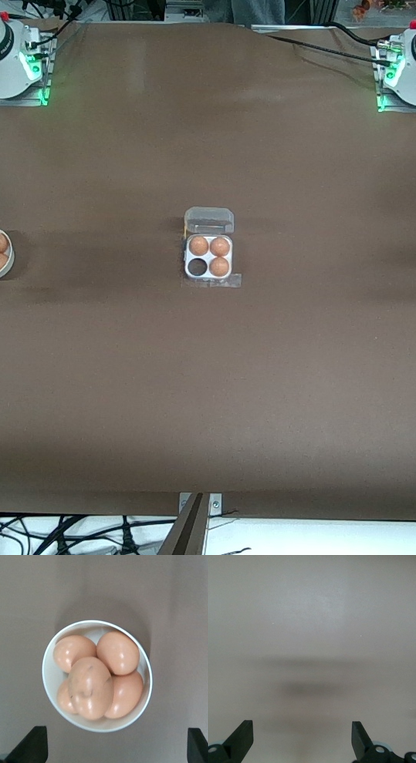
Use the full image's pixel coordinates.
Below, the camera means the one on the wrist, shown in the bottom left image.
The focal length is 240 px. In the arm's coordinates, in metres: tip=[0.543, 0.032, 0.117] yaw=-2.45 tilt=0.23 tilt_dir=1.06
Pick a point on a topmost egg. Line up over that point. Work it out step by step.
Topmost egg: pixel (89, 687)
Where the gripper would land: (140, 689)
Offset right in the image ≈ -0.036 m
Offset up in the image ≈ 0.015 m
Image right, in the arm's axes = (cos(yaw), sin(yaw)) = (cos(-2.45), sin(-2.45)) = (-0.770, -0.638)
Image up, in the arm's axes = (-sin(yaw), cos(yaw)) = (0.638, -0.770)
Move = offset right × image right + offset up × image up = -0.036 × (-0.770, -0.638) + 0.015 × (0.638, -0.770) = (0.037, 0.011) m
Target = tip + move = (0.543, 0.032) + (0.037, 0.011) = (0.580, 0.043) m
Length of the move = √(0.037² + 0.011²) = 0.039 m
Already lined up (within 0.02 m)? 0.039 ≥ 0.02, so no
